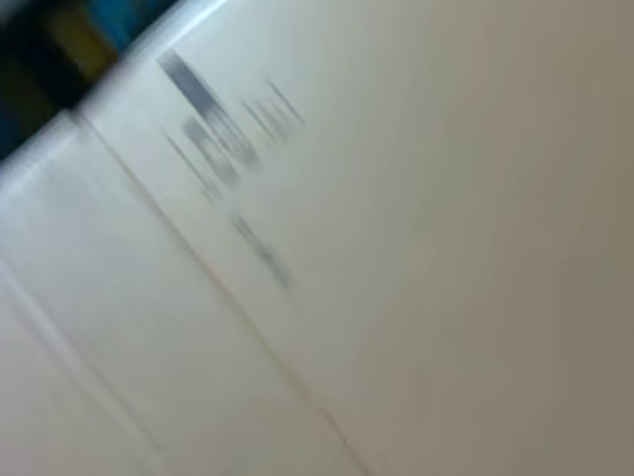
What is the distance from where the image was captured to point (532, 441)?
24.71 inches

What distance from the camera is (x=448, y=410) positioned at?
2.121 ft

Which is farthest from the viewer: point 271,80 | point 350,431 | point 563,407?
point 271,80

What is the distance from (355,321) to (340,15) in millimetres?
271

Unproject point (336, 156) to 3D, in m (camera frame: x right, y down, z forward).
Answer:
(0.019, -0.071, 0.690)

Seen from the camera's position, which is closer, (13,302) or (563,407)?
(563,407)

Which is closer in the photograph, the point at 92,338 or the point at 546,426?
the point at 546,426

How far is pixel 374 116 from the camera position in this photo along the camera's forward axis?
685 millimetres

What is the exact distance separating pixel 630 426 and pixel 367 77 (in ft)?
1.232

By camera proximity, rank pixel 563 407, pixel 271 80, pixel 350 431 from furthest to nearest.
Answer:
pixel 271 80
pixel 350 431
pixel 563 407

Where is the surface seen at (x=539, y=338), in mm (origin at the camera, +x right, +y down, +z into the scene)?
(188, 85, 633)

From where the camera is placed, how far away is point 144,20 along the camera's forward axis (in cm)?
268.3

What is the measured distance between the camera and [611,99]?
2.086 ft

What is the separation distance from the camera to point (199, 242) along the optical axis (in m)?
0.712

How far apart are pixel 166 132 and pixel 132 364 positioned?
207 millimetres

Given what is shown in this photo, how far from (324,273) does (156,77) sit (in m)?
0.235

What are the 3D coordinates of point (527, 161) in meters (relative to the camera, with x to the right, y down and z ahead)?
(0.181, -0.066, 0.649)

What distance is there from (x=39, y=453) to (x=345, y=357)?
0.935 feet

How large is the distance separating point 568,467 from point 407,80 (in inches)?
14.16

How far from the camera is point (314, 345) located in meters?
0.679

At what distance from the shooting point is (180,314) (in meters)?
0.709

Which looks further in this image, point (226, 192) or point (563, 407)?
point (226, 192)

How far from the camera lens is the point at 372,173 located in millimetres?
681
